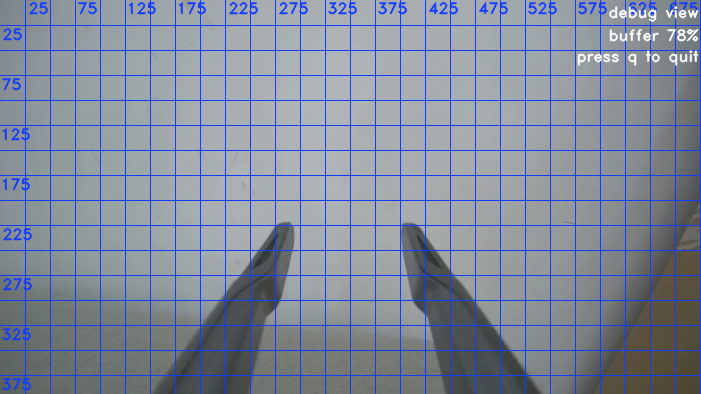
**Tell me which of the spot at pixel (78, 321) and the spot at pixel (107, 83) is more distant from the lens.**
the spot at pixel (107, 83)

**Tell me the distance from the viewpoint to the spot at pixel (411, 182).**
49.8 centimetres

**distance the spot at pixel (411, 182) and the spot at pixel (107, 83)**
54.8 centimetres

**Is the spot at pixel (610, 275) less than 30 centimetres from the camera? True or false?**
false

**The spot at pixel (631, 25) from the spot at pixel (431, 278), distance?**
63.2 centimetres

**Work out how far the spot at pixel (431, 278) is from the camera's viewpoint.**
7.9 centimetres

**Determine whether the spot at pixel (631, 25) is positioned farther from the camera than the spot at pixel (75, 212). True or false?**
false

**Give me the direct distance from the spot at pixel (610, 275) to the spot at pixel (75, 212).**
111.1 centimetres

